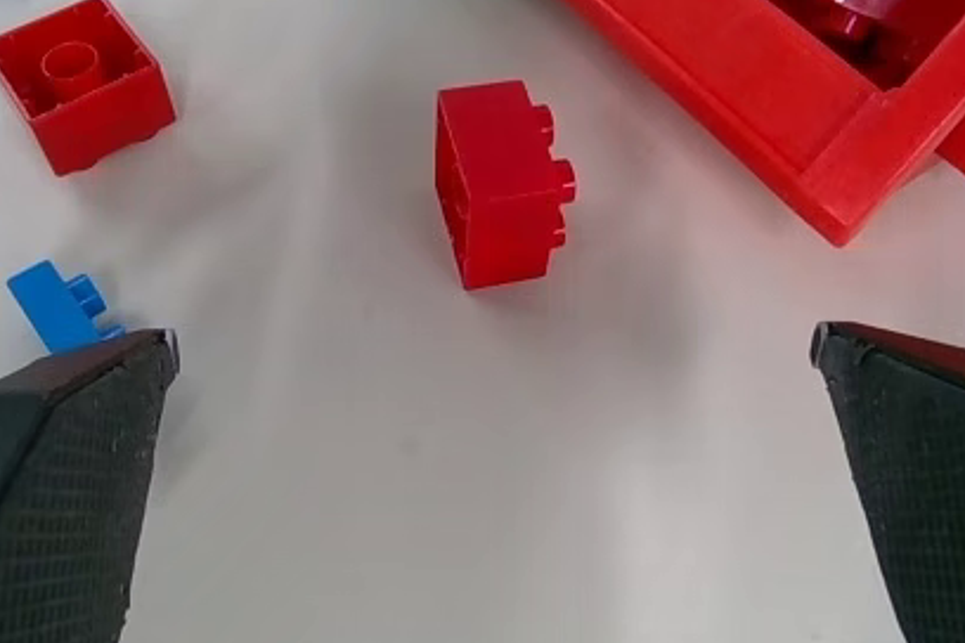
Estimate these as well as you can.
Any idea how wide the red block at (79, 74) is? Measure in cm.
=> 3.2
Find the distance between the red block at (79, 74) and the camera. Measure in cm.
=> 22.5
